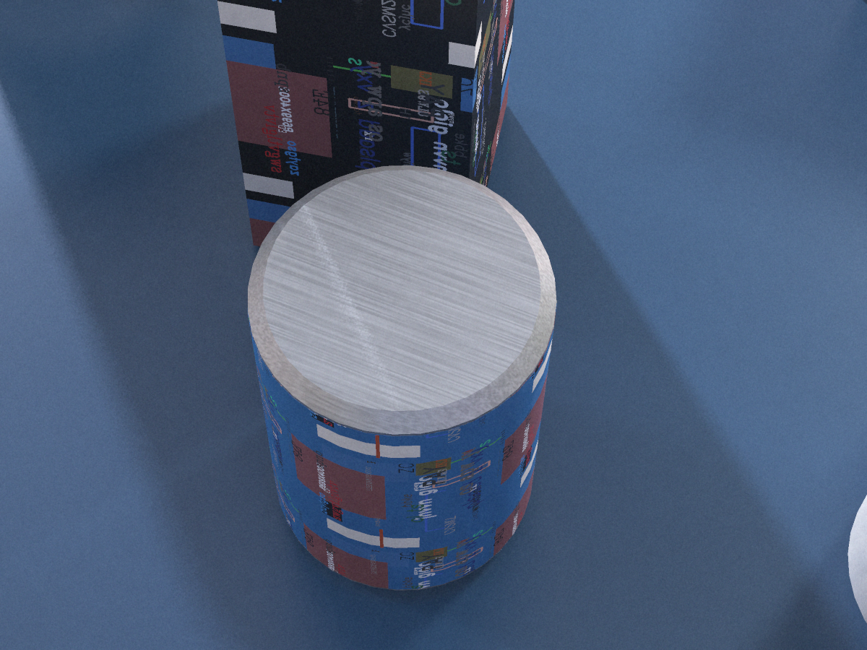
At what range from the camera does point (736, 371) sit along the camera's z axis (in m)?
0.553

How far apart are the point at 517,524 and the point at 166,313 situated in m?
0.127

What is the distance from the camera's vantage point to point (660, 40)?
0.612 metres

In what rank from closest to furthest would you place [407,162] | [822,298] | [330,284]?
[330,284]
[407,162]
[822,298]

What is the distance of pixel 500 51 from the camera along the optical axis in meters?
0.536

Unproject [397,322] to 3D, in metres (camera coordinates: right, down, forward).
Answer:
(-0.009, -0.001, 0.434)

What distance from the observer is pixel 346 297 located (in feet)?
1.435

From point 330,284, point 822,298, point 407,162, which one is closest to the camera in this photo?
point 330,284

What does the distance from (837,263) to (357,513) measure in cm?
18.8

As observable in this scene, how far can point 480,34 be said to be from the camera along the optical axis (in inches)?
18.43

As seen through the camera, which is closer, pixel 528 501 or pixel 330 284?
pixel 330 284

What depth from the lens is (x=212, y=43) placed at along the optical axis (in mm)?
609

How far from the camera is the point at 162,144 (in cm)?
59.0

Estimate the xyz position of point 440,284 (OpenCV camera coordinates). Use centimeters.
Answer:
(0.2, -1.0, 43.9)

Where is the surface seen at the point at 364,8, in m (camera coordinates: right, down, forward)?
(-0.017, -0.078, 0.456)

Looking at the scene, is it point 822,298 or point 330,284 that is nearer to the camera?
point 330,284

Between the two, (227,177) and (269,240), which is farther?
(227,177)

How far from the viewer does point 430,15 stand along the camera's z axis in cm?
45.3

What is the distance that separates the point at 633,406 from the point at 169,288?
5.72 inches

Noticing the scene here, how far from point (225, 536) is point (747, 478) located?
15.1 cm

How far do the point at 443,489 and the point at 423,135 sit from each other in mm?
102

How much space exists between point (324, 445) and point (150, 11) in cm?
22.9

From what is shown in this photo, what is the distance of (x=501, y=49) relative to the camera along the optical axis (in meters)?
0.539
